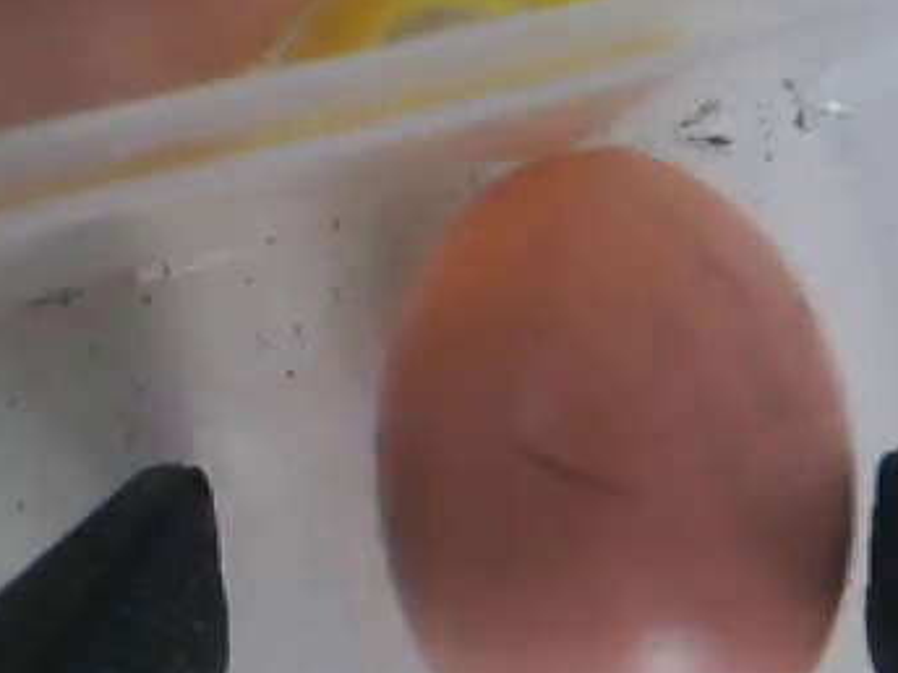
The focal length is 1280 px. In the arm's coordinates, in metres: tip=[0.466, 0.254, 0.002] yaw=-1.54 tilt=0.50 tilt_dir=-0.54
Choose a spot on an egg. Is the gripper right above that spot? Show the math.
Egg: pixel (612, 465)
Going straight down, the gripper lands at: (540, 555)
Offset right in the image ≈ -0.003 m
Offset up in the image ≈ 0.012 m
Image right, in the arm's axes = (cos(yaw), sin(yaw)) = (cos(-1.54), sin(-1.54)) = (0.031, -1.000)
Image up, in the arm's axes = (-sin(yaw), cos(yaw)) = (1.000, 0.031)
Move = offset right × image right + offset up × image up = -0.003 × (0.031, -1.000) + 0.012 × (1.000, 0.031) = (0.012, 0.003) m
Goal = tip + move = (0.466, 0.254) + (0.012, 0.003) = (0.478, 0.257) m
Distance to move = √(0.012² + 0.003²) = 0.012 m
Lined up (within 0.02 m)? 0.012 < 0.02, so yes
